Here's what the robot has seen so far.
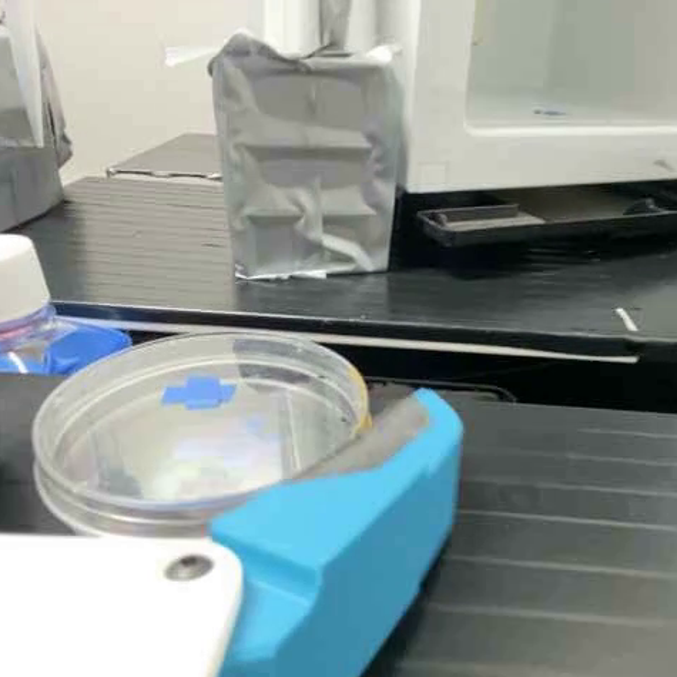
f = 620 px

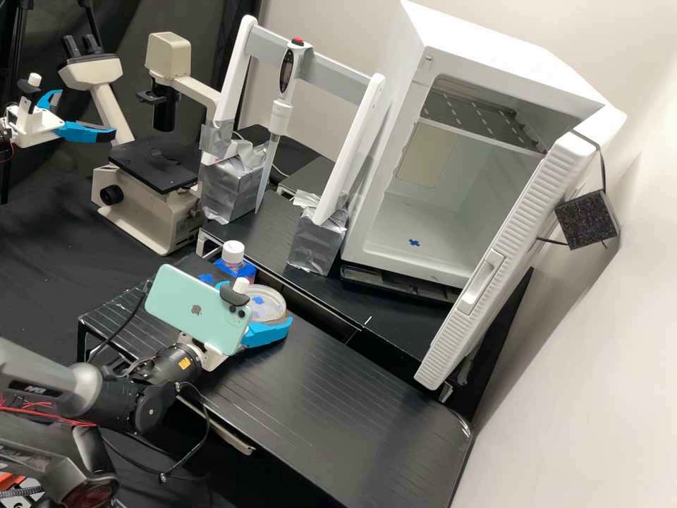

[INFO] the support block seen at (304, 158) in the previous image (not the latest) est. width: 0.094 m.
